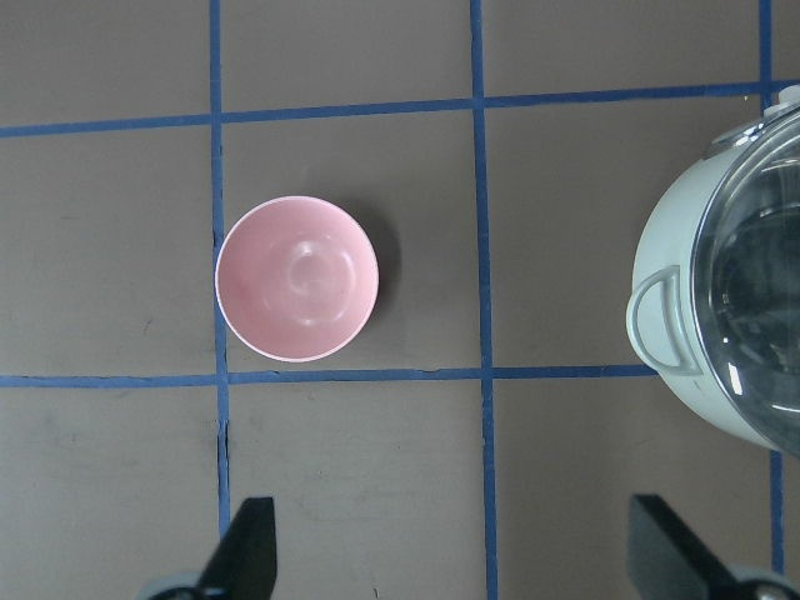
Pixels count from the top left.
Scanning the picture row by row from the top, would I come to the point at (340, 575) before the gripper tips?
No.
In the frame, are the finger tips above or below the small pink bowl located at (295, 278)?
The finger tips appear below the small pink bowl located at (295, 278) in the frame.
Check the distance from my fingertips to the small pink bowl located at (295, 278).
38.0 centimeters from the fingertips.
